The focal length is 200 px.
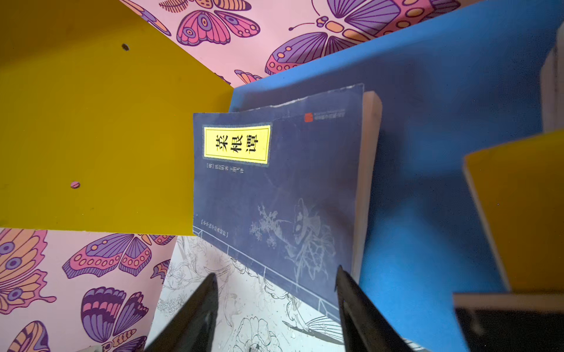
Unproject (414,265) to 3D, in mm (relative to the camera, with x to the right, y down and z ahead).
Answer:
(82, 52, 117)

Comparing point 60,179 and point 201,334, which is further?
point 60,179

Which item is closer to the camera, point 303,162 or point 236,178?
point 303,162

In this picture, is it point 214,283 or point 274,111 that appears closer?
point 214,283

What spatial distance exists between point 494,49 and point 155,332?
2.460 feet

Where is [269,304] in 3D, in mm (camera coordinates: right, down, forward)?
(-12, 207, 331)

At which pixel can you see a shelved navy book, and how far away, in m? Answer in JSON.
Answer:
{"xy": [274, 188], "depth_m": 0.164}

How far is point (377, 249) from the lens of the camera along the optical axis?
0.131m

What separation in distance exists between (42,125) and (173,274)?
1.591ft

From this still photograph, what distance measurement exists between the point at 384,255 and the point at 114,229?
0.234 m

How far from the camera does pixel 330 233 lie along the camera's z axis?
0.132 meters

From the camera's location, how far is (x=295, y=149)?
0.500 feet

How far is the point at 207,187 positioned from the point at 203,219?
3.8cm

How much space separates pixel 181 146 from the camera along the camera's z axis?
0.235 meters

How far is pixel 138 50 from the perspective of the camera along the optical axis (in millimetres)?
200

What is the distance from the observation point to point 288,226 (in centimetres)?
15.4

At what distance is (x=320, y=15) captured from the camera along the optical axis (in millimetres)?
279

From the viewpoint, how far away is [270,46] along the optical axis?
1.184 ft
